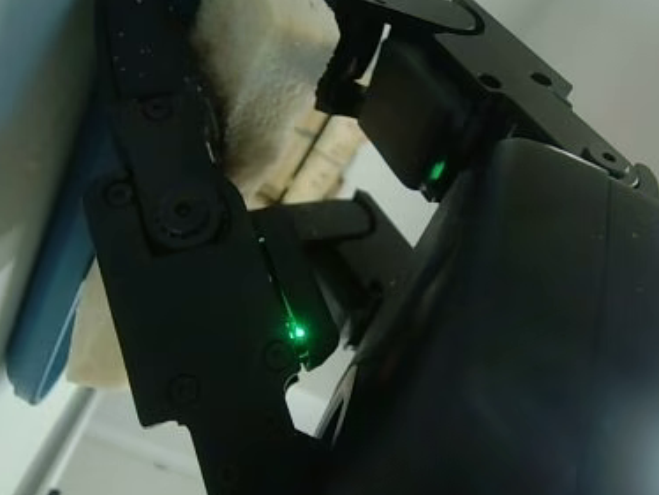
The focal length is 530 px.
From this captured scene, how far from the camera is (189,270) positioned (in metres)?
0.077

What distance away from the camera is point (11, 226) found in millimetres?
124

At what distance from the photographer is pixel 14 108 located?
0.094 m

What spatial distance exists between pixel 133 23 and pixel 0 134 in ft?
0.103

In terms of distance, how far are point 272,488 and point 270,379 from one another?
14mm

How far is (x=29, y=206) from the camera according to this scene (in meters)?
0.128

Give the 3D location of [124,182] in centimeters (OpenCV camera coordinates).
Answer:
(-3.2, -1.0, 8.2)

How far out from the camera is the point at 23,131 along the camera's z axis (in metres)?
0.103

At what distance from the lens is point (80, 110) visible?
0.129 metres

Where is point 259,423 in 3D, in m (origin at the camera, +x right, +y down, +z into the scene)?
(-0.009, 0.024, 0.071)

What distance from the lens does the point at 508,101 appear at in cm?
9.4

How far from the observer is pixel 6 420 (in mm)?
248

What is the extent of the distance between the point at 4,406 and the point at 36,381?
0.206 ft

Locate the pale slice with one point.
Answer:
(265, 41)

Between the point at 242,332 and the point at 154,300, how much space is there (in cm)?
1.3
